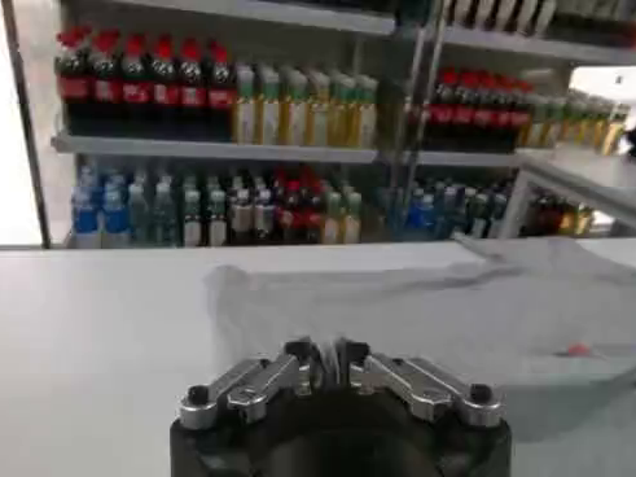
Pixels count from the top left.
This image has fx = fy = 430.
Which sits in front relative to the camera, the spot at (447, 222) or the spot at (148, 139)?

The spot at (148, 139).

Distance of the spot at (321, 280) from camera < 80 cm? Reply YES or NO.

YES.

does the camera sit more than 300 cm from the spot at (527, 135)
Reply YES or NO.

NO.

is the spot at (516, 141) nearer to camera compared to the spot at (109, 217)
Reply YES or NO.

NO.

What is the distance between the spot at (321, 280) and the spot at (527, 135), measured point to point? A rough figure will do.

About 130 cm.

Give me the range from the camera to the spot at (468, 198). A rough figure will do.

About 148 cm.

